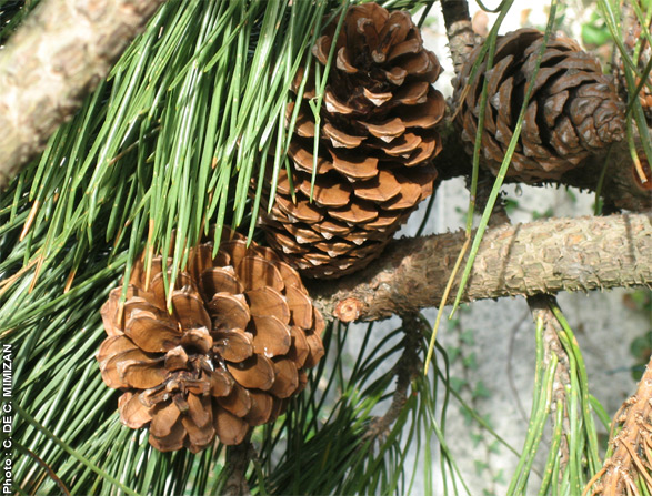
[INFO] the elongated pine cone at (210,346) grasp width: 7.9 centimetres.
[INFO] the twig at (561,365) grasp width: 0.9 centimetres.
